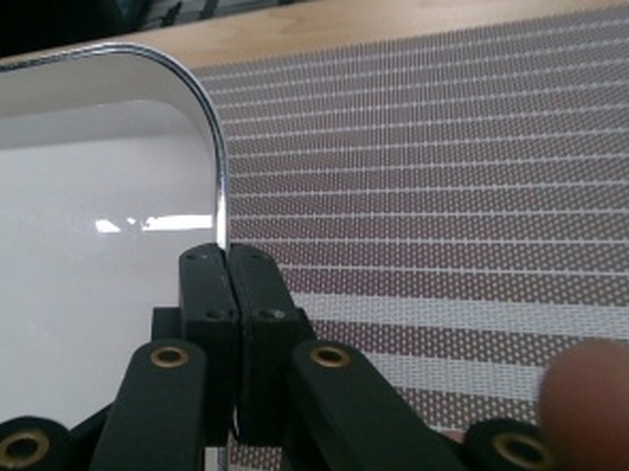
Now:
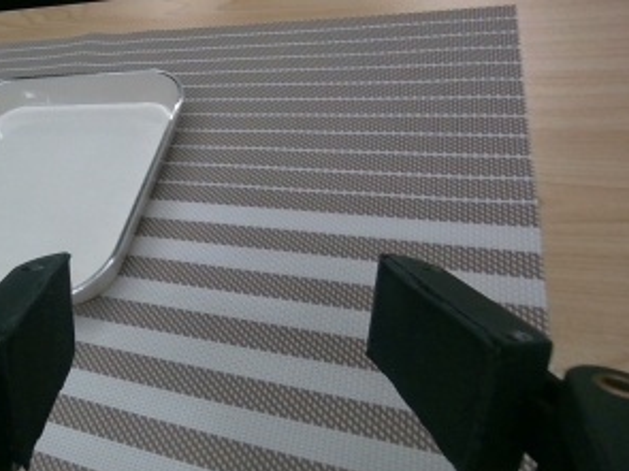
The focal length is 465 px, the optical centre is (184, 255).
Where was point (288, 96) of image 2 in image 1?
[406, 142]
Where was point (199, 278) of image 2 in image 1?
hidden
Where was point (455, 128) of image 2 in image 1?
out of view
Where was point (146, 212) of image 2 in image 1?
hidden
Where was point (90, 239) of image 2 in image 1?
hidden
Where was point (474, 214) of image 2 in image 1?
out of view
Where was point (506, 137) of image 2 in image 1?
out of view
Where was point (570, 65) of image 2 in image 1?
out of view
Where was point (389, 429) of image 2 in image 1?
out of view
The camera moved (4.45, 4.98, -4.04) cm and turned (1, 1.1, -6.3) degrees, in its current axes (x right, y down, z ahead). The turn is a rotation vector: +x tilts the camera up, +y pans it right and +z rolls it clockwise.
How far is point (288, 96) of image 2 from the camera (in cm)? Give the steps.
Match in image 1: (406, 142)
Lens distortion: small
With the camera's turn undone = (406, 142) rotated by (-1, -1.1, 6.3) degrees = (405, 176)
Shift in x = 405 - 288 = 117 px
Pixels from centre = 405 - 184 = 221 px
Depth = (focal length · move right - pixels from centre · move ahead) / shift = (465 · 4.45 - 221 · (-4.04)) / 117 = (2069.25 - (-892.84)) / 117 = 2962.09 / 117 = 25.3 cm
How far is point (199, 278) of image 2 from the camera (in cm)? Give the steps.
Match in image 1: hidden, so can't triangulate
Depth ≈ 20.1 cm
